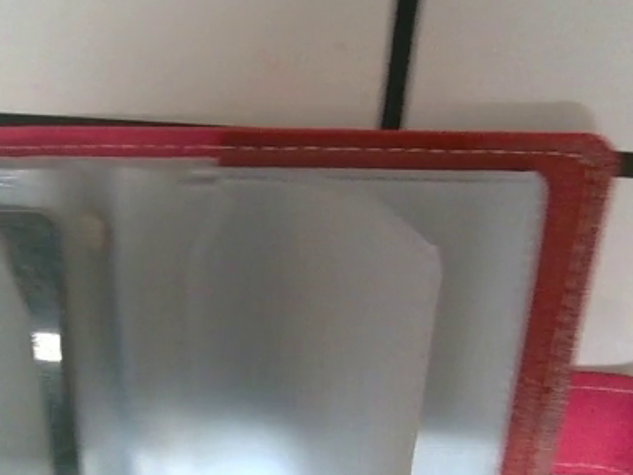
1. If I'm looking through this camera, how far away is point <149, 317>? (Unit: centimeters)
around 9.9 centimetres
2. Tell me the distance from the viewpoint to point <64, 419>. (Unit: centimeters)
around 10.1 centimetres
3. What's the depth of point <317, 200> in this frame? (Unit: centimeters)
around 9.8 centimetres
4. How far from point <142, 167> is point <200, 320>? (Unit: centimeters)
around 2.5 centimetres
5. What's the range from the camera to point <582, 372>? (Unit: centimeters)
around 11.9 centimetres
